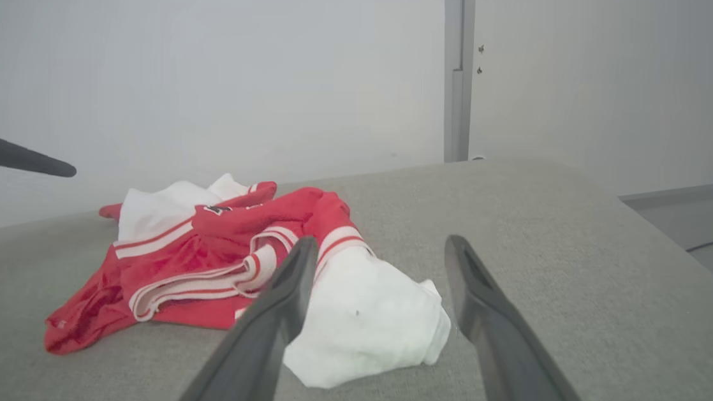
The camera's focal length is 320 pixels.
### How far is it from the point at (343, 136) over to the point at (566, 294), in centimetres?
48.1 centimetres

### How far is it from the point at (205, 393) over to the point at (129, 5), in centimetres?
64.0 centimetres

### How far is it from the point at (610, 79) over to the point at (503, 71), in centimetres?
24.5 centimetres

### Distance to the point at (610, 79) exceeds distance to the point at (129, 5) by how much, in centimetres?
13.9 centimetres

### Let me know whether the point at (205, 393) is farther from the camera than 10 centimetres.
no

